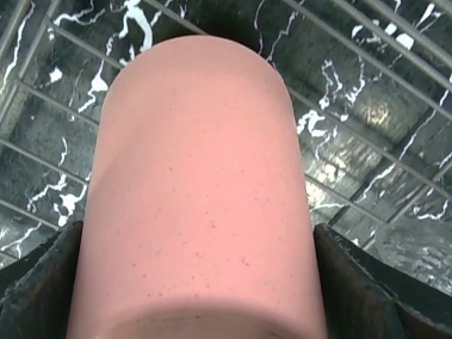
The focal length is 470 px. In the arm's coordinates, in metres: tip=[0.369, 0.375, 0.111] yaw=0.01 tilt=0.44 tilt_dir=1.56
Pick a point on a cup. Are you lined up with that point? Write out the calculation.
Cup: pixel (199, 235)
Where the gripper would land: (200, 229)
Offset right in the picture ~ 0.000 m
Offset up in the picture ~ 0.025 m
Picture right, in the arm's axes = (cos(yaw), sin(yaw)) = (cos(0.01), sin(0.01)) = (1.000, 0.010)
Picture up, in the arm's axes = (-sin(yaw), cos(yaw)) = (-0.010, 1.000)
Move = offset right * picture right + offset up * picture up = 0.000 * (1.000, 0.010) + 0.025 * (-0.010, 1.000) = (0.000, 0.025) m
New position = tip + move = (0.369, 0.375) + (0.000, 0.025) = (0.369, 0.400) m
Length of the move = sqrt(0.000**2 + 0.025**2) = 0.025 m
Lined up (within 0.02 m)? 0.025 >= 0.02, so no
